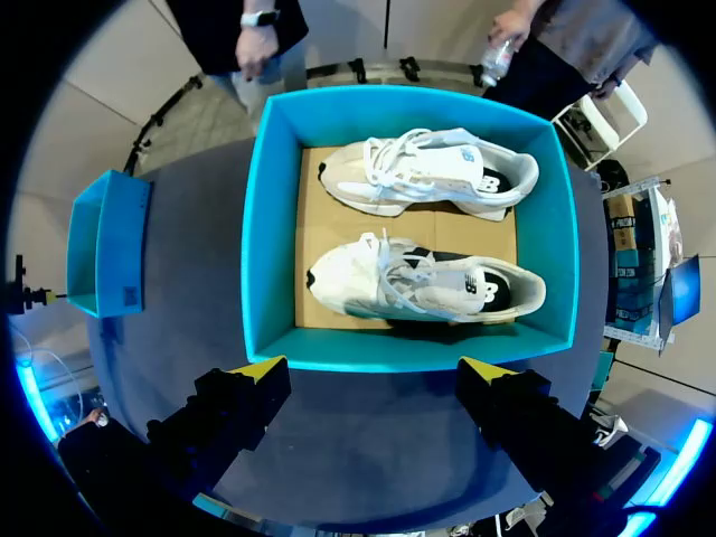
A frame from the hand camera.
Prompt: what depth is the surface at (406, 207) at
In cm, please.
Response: 33.5 centimeters.

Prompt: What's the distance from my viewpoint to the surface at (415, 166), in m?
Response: 0.254 meters.

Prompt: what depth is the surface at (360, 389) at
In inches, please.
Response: 13.5 inches.

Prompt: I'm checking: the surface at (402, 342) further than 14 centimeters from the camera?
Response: Yes.

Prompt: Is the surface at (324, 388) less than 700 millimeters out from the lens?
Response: Yes.

